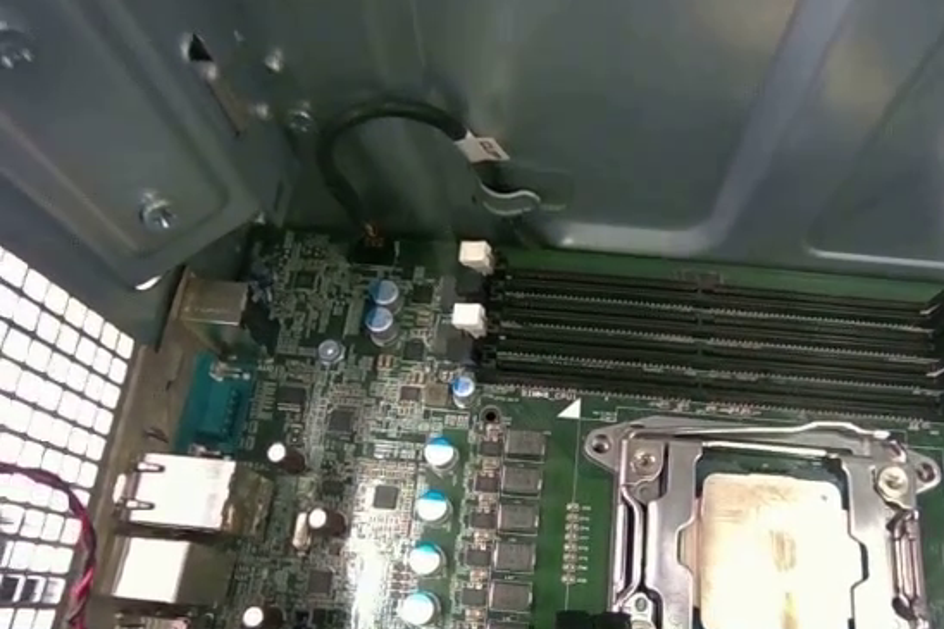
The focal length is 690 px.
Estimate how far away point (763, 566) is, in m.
0.179
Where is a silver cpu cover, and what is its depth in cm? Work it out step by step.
Position in the image: (767, 574)
Opposite edges: (612, 561), (921, 571)
Size in the image = sqrt((921 - 612)**2 + (571 - 561)**2) = 309 px
True size ~ 8.3 cm
Distance from the camera = focal length * true size / size in the image = 690 * 8.3 / 309 = 18.5 cm
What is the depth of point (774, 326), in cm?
20.7
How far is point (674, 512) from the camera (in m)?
0.184
